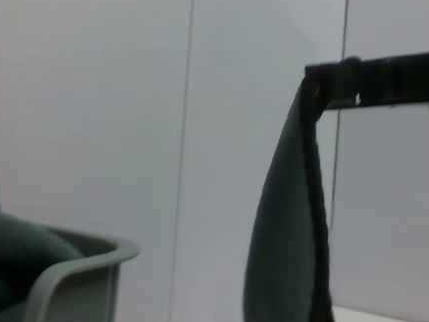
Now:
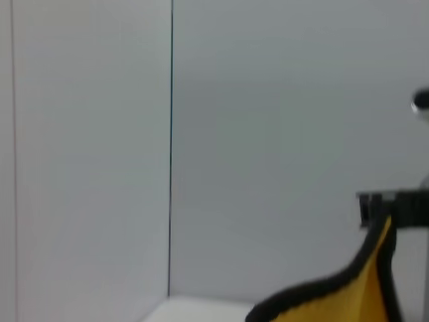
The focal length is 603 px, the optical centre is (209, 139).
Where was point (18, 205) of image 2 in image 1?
[184, 158]
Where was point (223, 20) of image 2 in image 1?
[399, 40]
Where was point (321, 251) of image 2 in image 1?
out of view
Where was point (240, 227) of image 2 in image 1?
[407, 249]
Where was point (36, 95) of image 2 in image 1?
[209, 71]
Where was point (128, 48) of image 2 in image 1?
[300, 56]
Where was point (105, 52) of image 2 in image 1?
[277, 53]
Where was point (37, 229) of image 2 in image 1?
[199, 187]
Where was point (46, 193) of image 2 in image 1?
[210, 158]
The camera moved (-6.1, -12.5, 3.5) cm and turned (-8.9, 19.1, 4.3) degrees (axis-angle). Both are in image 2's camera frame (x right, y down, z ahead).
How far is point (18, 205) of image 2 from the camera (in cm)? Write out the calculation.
Same point in image 1: (184, 158)
Lens distortion: small
With the camera's turn undone = (184, 158) rotated by (8.9, -19.1, -4.3) degrees = (-31, 71)
Parallax in y = 71 - 205 = -134 px
Pixels from centre = 71 - 139 = -68 px
Depth = (focal length × move down - pixels from centre × move ahead) / parallax = (603 × (-12.5) - (-68) × 3.5) / (-134) = (-7537.5 - (-238)) / (-134) = -7299.5 / (-134) = 54.5 cm
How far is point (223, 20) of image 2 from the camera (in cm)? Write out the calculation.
Same point in image 1: (399, 40)
Lens distortion: small
With the camera's turn undone = (399, 40) rotated by (8.9, -19.1, -4.3) degrees = (184, -60)
Parallax in y = -60 - 20 = -80 px
Pixels from centre = -60 - 139 = -199 px
Depth = (focal length × move down - pixels from centre × move ahead) / parallax = (603 × (-12.5) - (-199) × 3.5) / (-80) = (-7537.5 - (-696.5)) / (-80) = -6841 / (-80) = 85.5 cm
